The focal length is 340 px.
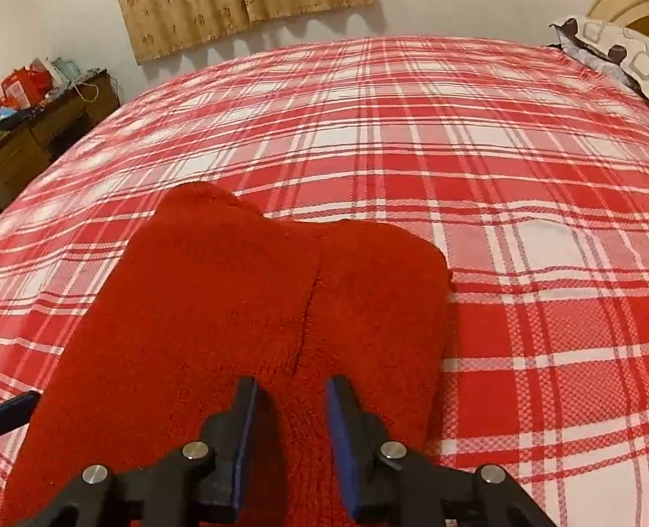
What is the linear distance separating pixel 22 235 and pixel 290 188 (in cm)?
48.5

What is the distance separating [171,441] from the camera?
104 millimetres

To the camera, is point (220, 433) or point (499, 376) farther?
point (499, 376)

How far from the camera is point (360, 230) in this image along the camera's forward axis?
0.170 meters

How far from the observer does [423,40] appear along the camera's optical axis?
81.6 cm

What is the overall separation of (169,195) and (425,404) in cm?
21.8

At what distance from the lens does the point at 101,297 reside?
166 mm

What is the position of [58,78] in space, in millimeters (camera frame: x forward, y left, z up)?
(1536, 1809, 1412)

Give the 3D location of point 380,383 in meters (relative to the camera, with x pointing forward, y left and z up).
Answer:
(0.116, -0.021, -0.043)

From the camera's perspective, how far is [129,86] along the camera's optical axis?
1856 millimetres

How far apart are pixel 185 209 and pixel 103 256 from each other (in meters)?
0.134

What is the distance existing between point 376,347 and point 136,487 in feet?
0.316

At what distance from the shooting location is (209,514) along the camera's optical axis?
0.055 meters

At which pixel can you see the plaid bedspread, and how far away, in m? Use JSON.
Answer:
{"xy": [531, 229], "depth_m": 0.204}

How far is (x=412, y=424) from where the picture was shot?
0.106 m

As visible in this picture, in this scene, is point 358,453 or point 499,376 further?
point 499,376

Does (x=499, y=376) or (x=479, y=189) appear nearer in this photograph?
(x=499, y=376)

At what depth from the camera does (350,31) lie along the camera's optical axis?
1573 millimetres
